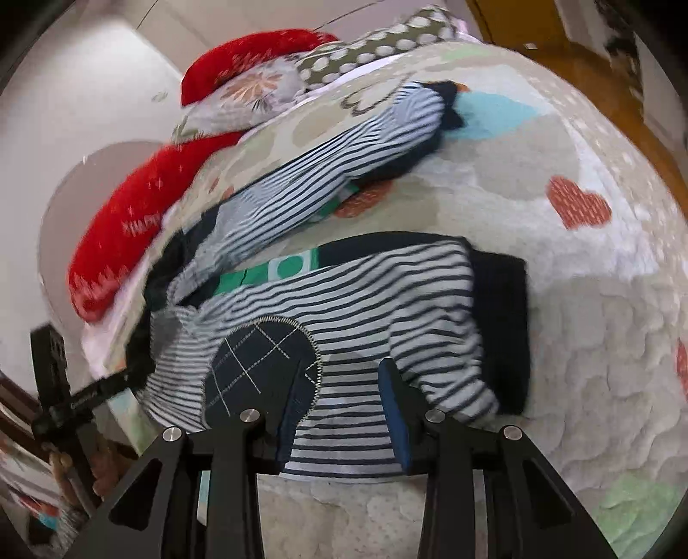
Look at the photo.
Query: distance camera the pants at (344, 301)
Use m. A rough figure will do. Answer 'N/A' if you can't see it.
Result: The camera is 0.14 m from the pants at (344, 301).
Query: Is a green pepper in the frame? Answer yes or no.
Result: No
Query: Depth reading at the point at (533, 328) (m)? A rough figure will do.
Result: It's roughly 0.09 m from the lens.
Query: Need the farther of the point at (502, 325) and the point at (299, 489) from the camera.
Result: The point at (299, 489) is further.
